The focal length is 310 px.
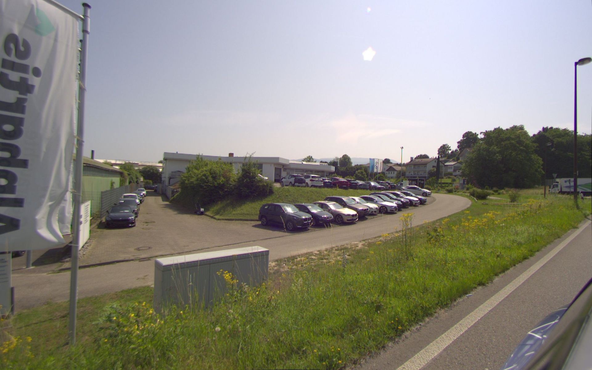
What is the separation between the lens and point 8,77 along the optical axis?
4.07 m

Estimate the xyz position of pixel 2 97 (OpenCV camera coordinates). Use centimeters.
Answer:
(-385, -107, 407)

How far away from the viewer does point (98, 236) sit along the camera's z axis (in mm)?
17605

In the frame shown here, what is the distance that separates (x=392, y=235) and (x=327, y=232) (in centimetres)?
408

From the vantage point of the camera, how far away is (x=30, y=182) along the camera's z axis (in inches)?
174

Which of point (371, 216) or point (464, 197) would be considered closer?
point (371, 216)

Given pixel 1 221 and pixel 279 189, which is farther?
pixel 279 189

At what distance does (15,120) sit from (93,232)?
57.8 ft

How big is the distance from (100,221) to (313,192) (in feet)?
62.5

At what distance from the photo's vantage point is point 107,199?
25813 mm

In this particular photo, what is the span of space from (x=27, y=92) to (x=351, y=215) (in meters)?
21.7

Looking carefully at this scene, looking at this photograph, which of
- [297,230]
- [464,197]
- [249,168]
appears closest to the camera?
[297,230]

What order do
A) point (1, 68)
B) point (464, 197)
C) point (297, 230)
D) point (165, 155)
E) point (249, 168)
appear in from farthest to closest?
point (165, 155)
point (464, 197)
point (249, 168)
point (297, 230)
point (1, 68)

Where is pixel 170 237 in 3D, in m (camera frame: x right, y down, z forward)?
(-7.20, 3.17, 18.10)

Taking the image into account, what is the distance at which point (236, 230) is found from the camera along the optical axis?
20582mm

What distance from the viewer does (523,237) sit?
25.2ft

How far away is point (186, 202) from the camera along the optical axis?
120 ft

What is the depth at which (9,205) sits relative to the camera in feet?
14.0

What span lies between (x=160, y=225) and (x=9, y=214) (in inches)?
738

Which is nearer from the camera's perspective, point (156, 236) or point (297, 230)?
point (156, 236)

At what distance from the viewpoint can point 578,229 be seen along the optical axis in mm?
10035

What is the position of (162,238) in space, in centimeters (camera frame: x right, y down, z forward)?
(-753, 317, 1770)

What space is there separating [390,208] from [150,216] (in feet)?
72.6
